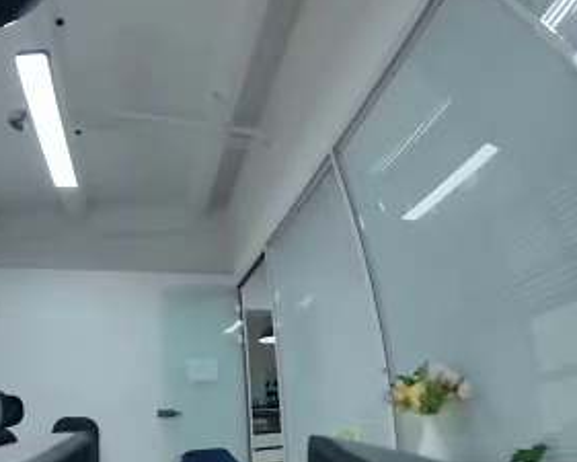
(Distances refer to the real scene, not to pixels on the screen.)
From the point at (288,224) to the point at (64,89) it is 6.8 feet.
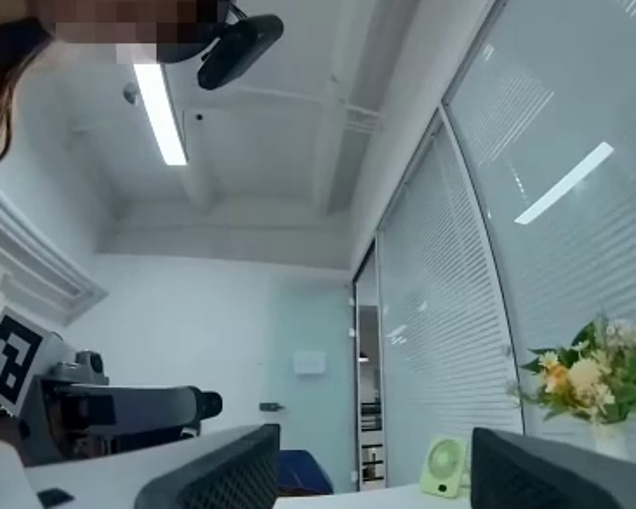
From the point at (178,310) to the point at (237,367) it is 2.7 feet.
